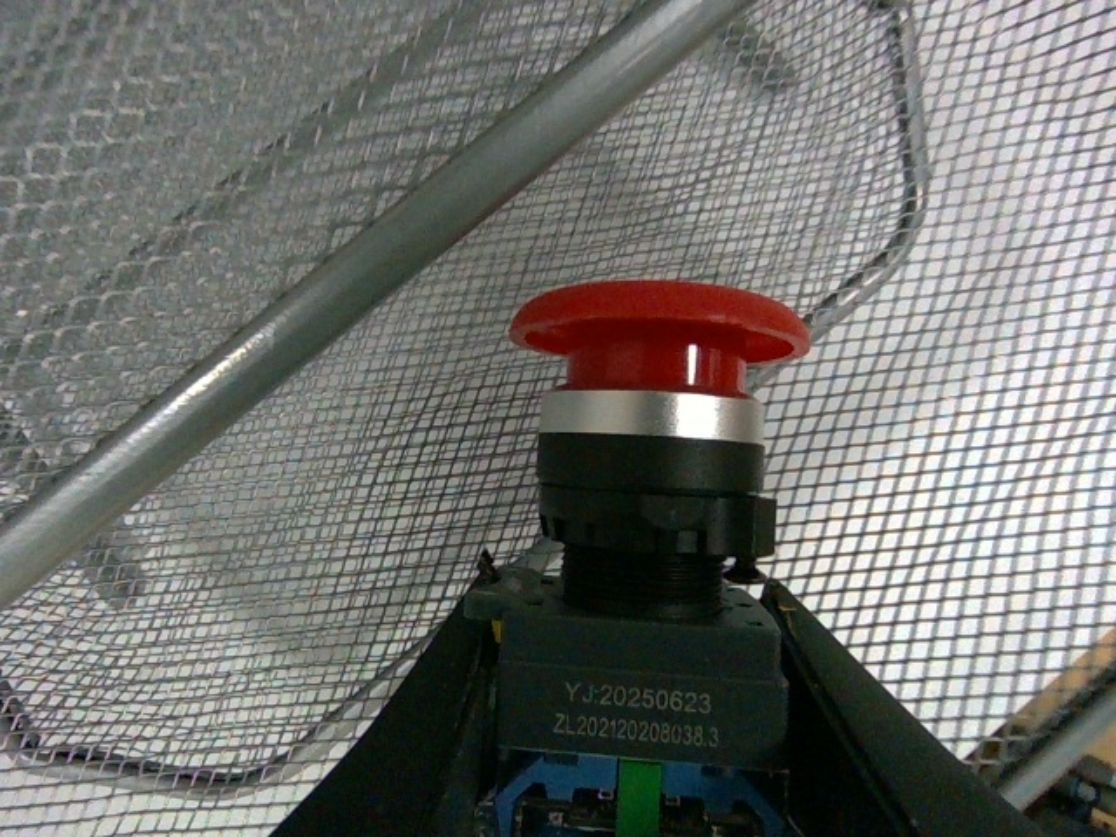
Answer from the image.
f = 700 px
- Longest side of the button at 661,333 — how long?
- 3.5 cm
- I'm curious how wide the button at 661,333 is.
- 1.2 cm
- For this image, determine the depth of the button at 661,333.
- 7.8 cm
